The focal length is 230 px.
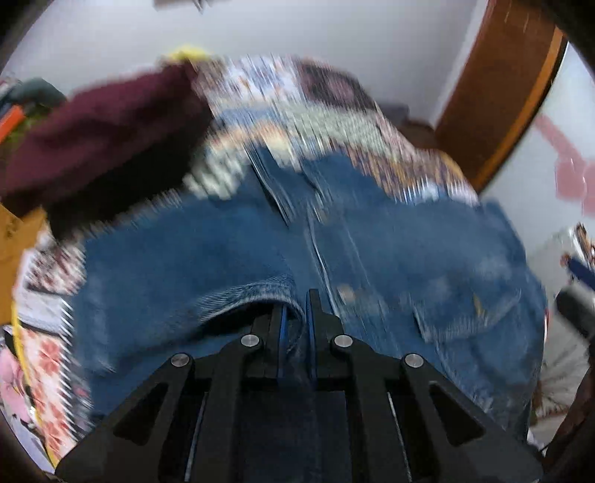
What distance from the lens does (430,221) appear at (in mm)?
257

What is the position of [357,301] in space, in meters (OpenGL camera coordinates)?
(0.051, -0.054, -0.189)

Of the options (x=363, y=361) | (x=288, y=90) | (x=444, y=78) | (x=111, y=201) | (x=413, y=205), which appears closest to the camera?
(x=363, y=361)

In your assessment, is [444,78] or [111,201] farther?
[444,78]

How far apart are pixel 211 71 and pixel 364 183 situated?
516mm

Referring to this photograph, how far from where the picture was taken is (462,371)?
0.426 ft

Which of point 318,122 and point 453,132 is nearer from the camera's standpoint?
point 318,122

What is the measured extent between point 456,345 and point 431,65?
6.953 feet

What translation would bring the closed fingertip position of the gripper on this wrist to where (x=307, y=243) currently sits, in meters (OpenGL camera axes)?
(0.009, 0.031, -0.099)

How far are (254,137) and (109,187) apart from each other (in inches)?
8.37

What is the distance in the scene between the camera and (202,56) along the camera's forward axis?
2.945 ft

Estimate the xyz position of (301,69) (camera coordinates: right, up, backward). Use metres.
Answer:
(0.011, 0.502, -0.541)

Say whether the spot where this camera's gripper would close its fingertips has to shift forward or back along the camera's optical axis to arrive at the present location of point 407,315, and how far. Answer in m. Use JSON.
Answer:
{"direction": "forward", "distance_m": 0.049}

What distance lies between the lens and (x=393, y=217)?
0.264m

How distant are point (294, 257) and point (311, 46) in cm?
146.0

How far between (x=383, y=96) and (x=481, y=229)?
5.738ft

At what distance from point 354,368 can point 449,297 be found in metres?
0.169

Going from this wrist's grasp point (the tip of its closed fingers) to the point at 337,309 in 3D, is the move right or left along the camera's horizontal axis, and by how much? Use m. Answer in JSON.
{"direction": "right", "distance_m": 0.033}

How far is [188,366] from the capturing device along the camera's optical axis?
6.3cm

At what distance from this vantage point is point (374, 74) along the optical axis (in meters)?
1.290

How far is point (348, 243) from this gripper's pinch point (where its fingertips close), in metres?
0.123

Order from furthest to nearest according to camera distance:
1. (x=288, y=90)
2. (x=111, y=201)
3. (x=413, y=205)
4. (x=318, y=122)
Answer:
(x=288, y=90) > (x=318, y=122) > (x=413, y=205) > (x=111, y=201)

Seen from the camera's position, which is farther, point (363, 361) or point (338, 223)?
point (338, 223)

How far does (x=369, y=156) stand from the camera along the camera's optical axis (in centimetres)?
39.0

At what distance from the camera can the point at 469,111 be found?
1.295m

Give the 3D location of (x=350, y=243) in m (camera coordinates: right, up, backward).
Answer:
(0.055, -0.004, -0.236)

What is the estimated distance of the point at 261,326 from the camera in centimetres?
9.9
